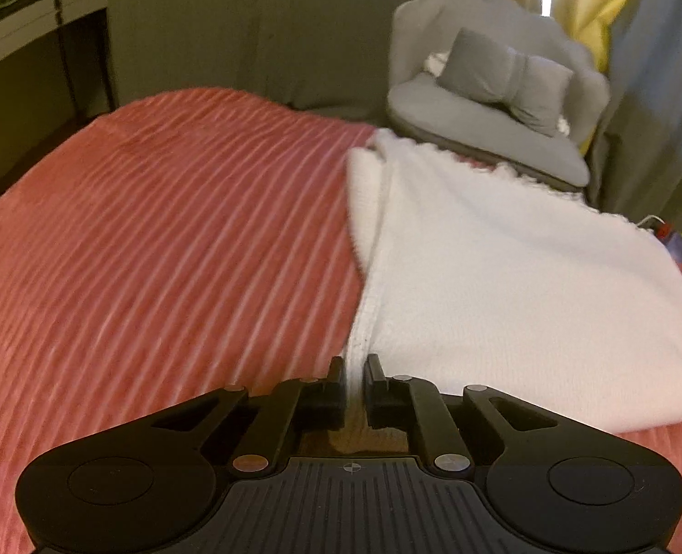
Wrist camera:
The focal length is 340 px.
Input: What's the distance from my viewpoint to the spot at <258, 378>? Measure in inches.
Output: 6.4 in
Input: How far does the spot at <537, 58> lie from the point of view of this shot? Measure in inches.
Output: 20.6 in
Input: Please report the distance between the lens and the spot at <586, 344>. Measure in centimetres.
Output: 17.0 cm
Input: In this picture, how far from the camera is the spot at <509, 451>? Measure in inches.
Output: 2.3 in
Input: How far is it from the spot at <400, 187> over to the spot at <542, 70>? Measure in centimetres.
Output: 60.8 cm
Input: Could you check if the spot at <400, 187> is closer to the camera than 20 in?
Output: Yes
